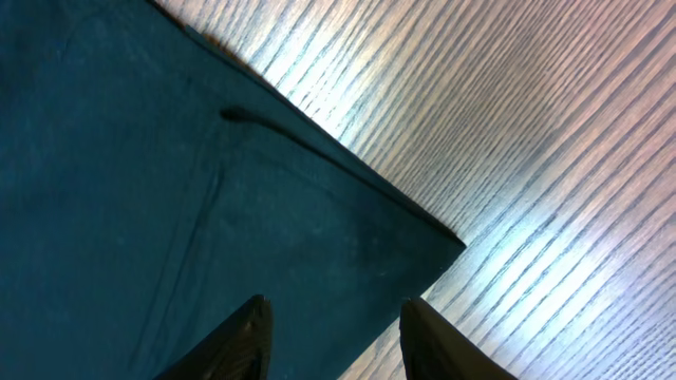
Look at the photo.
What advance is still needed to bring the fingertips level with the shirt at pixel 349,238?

roughly 4.0 in

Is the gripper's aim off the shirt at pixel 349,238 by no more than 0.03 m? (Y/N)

N

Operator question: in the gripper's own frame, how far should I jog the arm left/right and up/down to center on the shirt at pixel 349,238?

right 0.3 in / down 1.6 in

